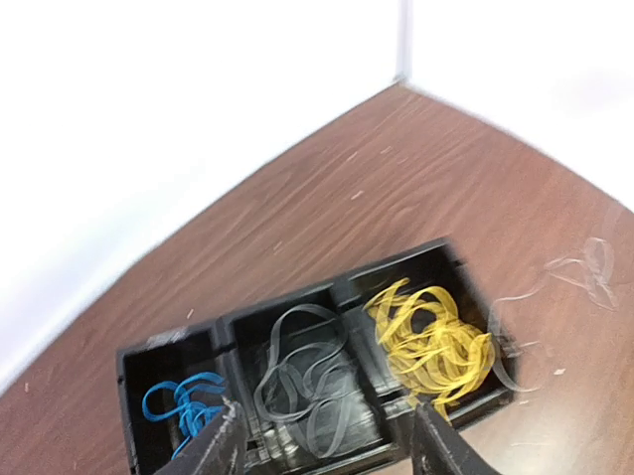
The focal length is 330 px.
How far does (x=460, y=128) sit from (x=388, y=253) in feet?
1.041

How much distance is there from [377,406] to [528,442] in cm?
18.0

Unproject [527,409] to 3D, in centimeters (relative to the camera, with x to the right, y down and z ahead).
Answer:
(22.6, 18.4, 27.8)

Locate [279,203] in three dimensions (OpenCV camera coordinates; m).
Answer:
(-0.055, -0.050, 0.487)

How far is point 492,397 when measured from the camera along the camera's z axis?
10.09 inches

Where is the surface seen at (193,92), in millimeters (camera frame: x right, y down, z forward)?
(-170, -199, 412)

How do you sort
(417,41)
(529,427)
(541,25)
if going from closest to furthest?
(529,427), (541,25), (417,41)

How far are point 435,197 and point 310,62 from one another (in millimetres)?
312

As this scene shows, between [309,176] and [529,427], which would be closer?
[529,427]

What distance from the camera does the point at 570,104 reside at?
17.75 inches

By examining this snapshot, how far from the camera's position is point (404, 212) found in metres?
0.454

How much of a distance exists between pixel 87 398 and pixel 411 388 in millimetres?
395

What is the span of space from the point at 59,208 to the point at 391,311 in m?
0.423

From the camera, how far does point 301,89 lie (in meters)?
0.548

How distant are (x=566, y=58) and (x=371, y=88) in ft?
1.321

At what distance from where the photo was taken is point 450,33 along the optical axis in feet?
1.798

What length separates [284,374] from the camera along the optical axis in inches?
13.25

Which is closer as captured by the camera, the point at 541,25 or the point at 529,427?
the point at 529,427

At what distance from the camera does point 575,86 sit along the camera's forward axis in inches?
16.64

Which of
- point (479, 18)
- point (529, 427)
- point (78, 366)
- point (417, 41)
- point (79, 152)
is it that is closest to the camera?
point (529, 427)

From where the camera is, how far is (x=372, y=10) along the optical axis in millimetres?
544

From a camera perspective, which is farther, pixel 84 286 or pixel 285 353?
pixel 84 286

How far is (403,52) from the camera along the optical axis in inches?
25.75
